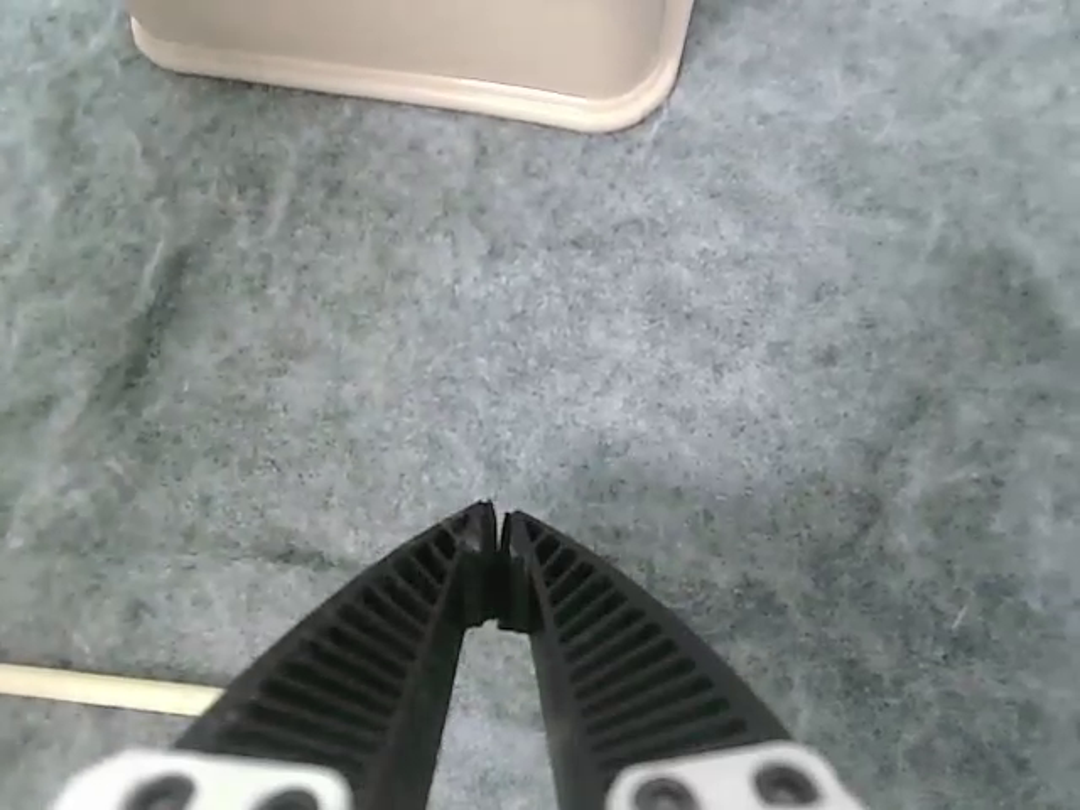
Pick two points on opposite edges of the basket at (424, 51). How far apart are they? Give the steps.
Physical size ≈ 13.3 cm
Edge pixels: (157, 65), (679, 65)
Size in the image = 679 - 157 = 522 px
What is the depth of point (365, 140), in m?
0.188
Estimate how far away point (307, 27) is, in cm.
17.6
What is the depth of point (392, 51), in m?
0.178
